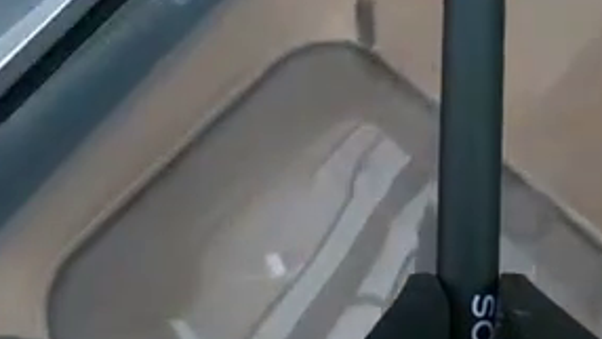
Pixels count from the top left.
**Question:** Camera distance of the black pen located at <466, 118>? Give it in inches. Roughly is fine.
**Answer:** It's roughly 4 inches from the lens.

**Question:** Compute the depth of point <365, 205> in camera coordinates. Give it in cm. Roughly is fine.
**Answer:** About 18 centimeters from the camera.

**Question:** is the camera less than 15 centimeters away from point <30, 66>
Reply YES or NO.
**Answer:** NO

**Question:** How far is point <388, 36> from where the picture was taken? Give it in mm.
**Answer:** Approximately 200 millimeters.

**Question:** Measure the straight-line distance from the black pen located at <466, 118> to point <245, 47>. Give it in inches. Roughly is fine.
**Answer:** About 5 inches.

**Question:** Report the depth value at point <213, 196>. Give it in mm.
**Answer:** I'd say 191 millimeters.

